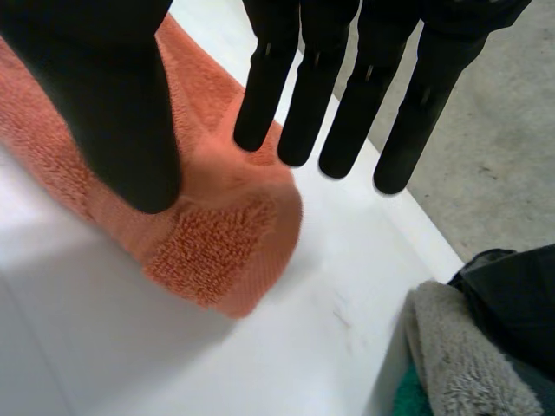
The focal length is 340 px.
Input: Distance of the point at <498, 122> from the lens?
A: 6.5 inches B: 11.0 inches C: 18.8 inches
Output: C
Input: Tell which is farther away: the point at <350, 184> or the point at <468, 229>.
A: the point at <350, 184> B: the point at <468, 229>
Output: B
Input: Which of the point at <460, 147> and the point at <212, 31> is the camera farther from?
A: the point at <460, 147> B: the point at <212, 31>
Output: A
